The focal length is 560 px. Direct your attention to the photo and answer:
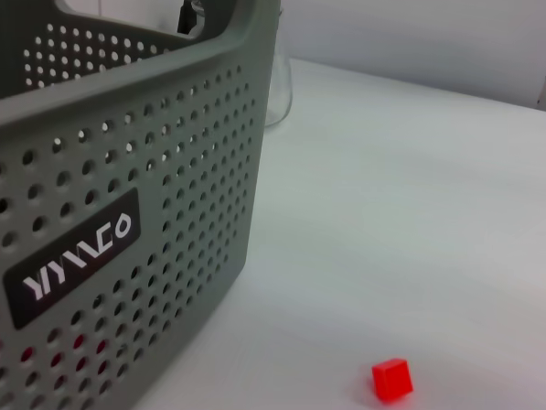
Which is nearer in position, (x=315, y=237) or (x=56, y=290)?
(x=56, y=290)

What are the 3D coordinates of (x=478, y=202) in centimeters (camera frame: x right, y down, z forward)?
(17.3, -0.2, 47.5)

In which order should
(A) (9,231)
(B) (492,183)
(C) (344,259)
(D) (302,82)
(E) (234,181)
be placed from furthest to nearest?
(D) (302,82) > (B) (492,183) > (C) (344,259) > (E) (234,181) > (A) (9,231)

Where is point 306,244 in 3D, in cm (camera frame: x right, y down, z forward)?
(2.4, 2.8, 39.1)

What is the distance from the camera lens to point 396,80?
0.80m

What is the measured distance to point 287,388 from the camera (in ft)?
0.90

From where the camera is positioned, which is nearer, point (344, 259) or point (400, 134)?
point (344, 259)

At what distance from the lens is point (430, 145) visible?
1.920 feet

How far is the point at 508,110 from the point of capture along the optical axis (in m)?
0.72

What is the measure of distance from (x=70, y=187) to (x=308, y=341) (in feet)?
0.59

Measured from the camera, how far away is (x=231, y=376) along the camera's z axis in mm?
278

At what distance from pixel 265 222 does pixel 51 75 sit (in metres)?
0.18

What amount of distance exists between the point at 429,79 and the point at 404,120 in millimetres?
195

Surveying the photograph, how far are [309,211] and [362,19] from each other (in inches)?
18.58

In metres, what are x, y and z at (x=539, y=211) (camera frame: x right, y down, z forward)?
(0.222, 0.006, 0.471)

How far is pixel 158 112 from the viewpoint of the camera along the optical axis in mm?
194

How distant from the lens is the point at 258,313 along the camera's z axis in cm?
32.1

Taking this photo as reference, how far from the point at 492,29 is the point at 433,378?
60.3cm

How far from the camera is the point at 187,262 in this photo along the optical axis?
249 millimetres

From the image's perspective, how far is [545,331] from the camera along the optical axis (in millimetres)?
332

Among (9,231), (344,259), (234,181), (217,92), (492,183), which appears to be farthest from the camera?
(492,183)

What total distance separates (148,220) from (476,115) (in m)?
0.57

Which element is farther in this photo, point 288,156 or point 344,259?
point 288,156
